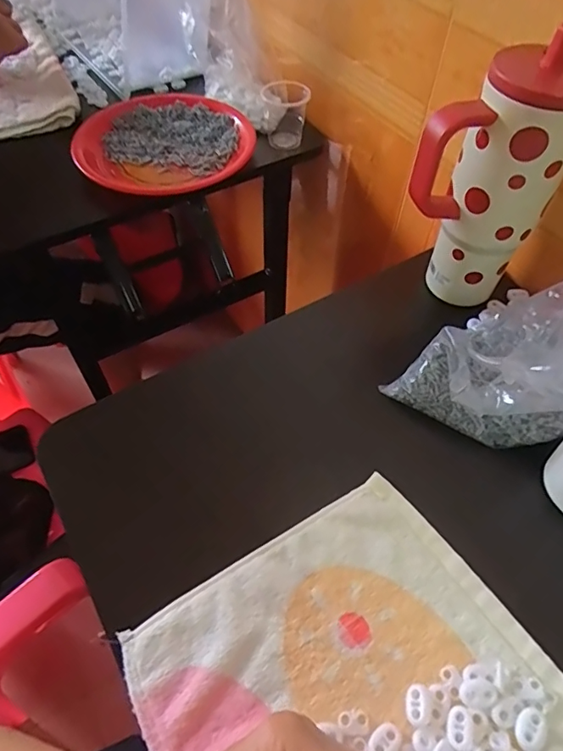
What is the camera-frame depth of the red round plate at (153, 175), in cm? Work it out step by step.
Opposite edges: (70, 142), (256, 142)
Actual size parallel to the image plane ~ 25.1 cm
Size in pixels = 256 - 70 = 186 px
Focal length ~ 500 px
Depth = focal length * actual size / size in pixels = 500 * 25.1 / 186 = 67.5 cm
